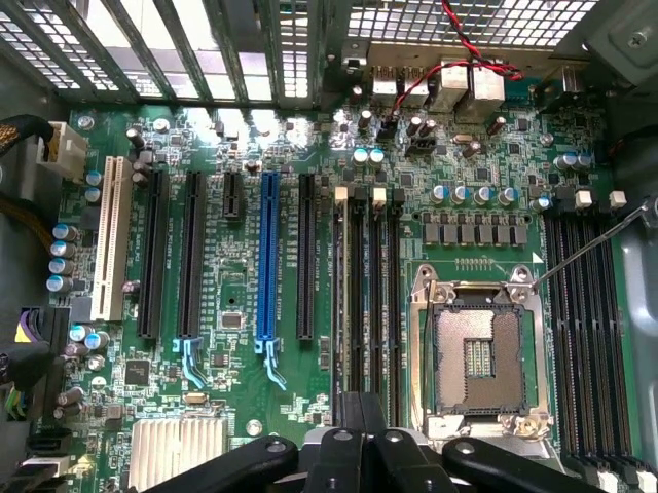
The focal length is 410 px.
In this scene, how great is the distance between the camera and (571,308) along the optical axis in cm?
22.9

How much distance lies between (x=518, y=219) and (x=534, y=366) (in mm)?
84

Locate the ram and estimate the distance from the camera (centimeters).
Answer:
[345, 307], 20.2 centimeters

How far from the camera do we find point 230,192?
22.0cm

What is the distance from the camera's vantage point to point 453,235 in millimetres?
228

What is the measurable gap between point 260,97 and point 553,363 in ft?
0.730

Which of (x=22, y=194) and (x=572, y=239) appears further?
(x=572, y=239)

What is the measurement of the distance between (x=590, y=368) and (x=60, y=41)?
0.314 m

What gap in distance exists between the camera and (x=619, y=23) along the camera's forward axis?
0.604ft

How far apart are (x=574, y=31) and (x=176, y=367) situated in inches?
10.43

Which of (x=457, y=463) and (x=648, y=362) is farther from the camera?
(x=648, y=362)

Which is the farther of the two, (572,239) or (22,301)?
(572,239)

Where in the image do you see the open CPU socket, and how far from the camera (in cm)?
[479, 354], 22.2 cm

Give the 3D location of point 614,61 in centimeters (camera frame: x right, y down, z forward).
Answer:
(14.2, -9.4, 19.8)

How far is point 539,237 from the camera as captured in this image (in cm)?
23.5

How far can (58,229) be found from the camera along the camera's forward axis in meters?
0.210

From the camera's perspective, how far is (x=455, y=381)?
0.218 meters

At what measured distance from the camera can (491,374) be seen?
0.220 metres

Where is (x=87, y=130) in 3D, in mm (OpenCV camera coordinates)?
(-137, -68, 228)
